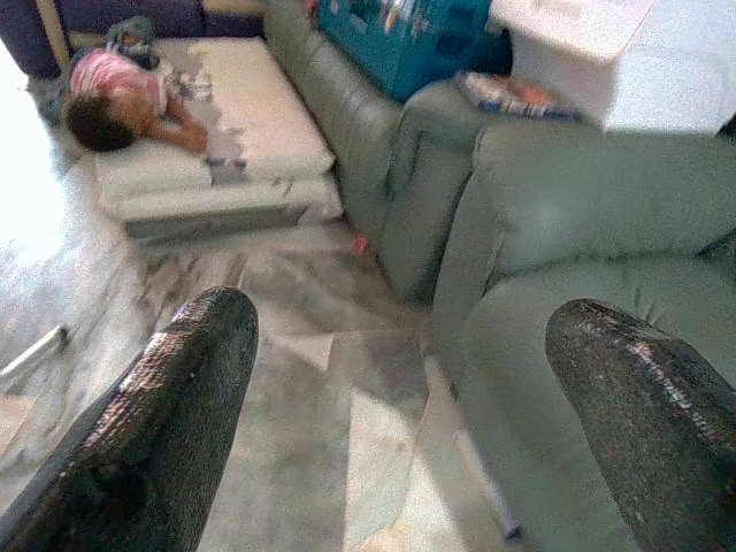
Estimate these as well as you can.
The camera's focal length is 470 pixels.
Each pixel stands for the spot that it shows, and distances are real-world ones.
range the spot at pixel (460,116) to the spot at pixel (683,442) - 818 millimeters.
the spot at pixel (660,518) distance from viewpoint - 69 millimeters.
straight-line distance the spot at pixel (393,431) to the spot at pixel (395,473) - 85 millimeters.
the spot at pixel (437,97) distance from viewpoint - 869 millimeters.
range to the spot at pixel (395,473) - 906 millimeters.
